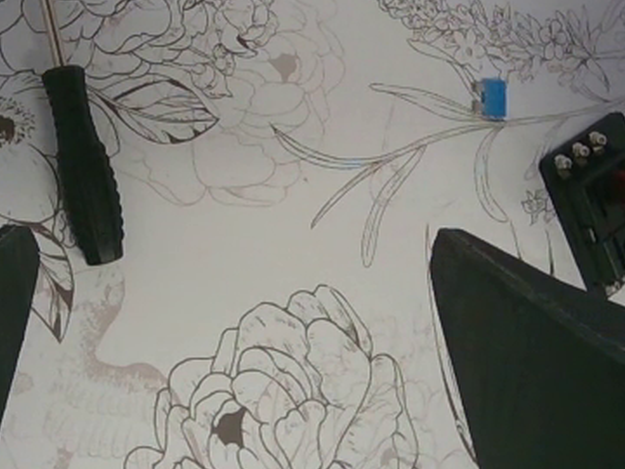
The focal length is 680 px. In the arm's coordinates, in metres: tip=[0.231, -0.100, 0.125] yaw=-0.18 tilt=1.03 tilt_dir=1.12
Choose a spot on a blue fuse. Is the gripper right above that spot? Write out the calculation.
Blue fuse: pixel (488, 105)
Where the gripper would land: (103, 233)
Offset right in the image ≈ 0.197 m
Offset up in the image ≈ 0.063 m
Image right, in the arm's axes = (cos(yaw), sin(yaw)) = (cos(-0.18), sin(-0.18)) = (0.984, -0.179)
Image up, in the arm's axes = (-sin(yaw), cos(yaw)) = (0.179, 0.984)
Move = offset right × image right + offset up × image up = 0.197 × (0.984, -0.179) + 0.063 × (0.179, 0.984) = (0.205, 0.027) m
Target = tip + move = (0.231, -0.100) + (0.205, 0.027) = (0.436, -0.073) m
Distance to move = √(0.205² + 0.027²) = 0.207 m
Lined up (within 0.02 m)? 0.207 ≥ 0.02, so no
